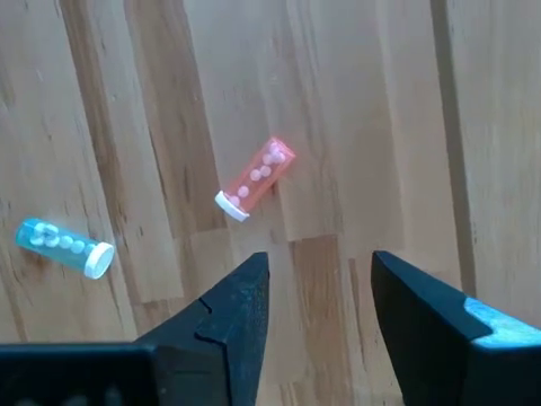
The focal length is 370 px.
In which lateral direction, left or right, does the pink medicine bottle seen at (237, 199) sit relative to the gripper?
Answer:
left
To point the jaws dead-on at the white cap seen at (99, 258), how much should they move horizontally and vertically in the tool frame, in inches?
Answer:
6.0 to the left / 3.0 down
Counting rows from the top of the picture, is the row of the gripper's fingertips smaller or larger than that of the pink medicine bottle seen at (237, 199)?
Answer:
Larger
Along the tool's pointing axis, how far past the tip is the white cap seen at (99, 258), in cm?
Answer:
13.9
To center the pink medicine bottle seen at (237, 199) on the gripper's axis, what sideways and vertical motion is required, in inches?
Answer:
2.0 to the left / 1.4 down
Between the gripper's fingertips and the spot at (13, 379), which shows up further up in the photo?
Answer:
The gripper's fingertips
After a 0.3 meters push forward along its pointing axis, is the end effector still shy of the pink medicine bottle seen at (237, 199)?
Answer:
No
